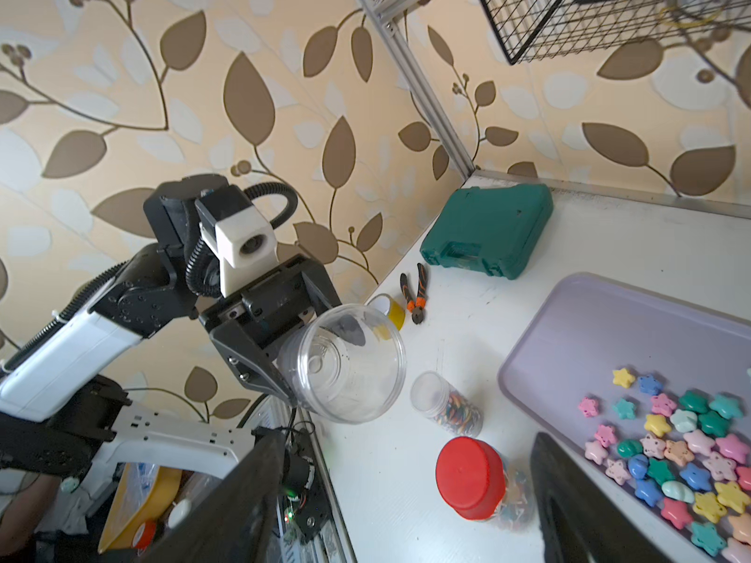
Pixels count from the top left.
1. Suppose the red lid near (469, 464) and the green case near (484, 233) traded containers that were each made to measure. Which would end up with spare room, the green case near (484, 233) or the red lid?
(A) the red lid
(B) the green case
(A)
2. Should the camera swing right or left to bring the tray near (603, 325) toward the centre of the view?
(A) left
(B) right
(B)
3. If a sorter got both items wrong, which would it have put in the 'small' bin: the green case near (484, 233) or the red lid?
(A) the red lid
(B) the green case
(B)
